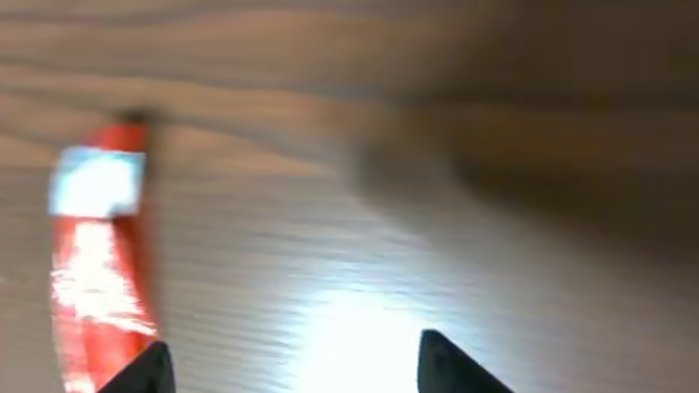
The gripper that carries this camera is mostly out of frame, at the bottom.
Operator: The red packet at <105, 328>: how far in front of the fingers, along the direction the hand points? In m, please.
Robot: 0.069 meters
Operator: How far do I shift left or right to line up with the red packet at <105, 328>? In m, please.
Robot: 0.066 meters left
